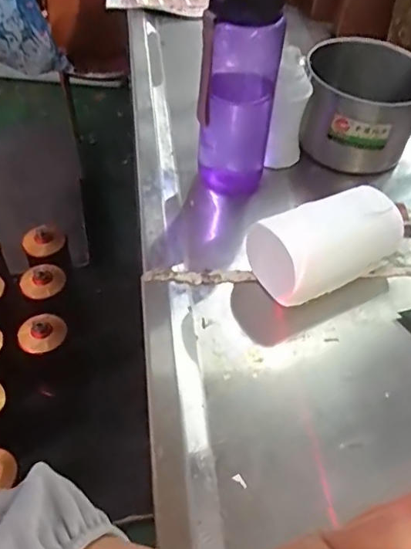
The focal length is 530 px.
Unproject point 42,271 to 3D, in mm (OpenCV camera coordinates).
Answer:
(-313, -4, 1037)

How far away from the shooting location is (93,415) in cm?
104.9

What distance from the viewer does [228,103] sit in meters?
0.513

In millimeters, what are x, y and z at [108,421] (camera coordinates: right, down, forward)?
(-195, 294, 1046)

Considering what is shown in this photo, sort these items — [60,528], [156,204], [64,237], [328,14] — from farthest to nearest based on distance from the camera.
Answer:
[64,237]
[328,14]
[156,204]
[60,528]

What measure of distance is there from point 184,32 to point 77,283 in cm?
55.1

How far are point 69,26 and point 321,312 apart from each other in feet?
4.438

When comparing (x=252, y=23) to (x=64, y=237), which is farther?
(x=64, y=237)

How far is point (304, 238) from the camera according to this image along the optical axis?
0.461 metres

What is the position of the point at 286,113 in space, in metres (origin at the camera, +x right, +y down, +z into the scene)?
(0.089, -0.174, 0.600)

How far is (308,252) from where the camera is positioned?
17.69 inches

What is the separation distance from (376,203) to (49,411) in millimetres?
786

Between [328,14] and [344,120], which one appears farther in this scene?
[328,14]

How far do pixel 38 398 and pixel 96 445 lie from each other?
149 millimetres

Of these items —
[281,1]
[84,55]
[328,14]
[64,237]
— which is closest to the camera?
[281,1]

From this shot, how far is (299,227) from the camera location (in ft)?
1.544

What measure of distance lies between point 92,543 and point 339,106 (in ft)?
1.631

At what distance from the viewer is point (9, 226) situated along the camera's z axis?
1.693 metres

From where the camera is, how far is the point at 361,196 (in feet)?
1.639

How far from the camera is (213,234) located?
60.2 cm

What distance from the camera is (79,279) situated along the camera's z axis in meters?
1.172

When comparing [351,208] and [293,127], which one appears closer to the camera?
[351,208]

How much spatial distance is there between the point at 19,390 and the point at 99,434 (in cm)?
17.9
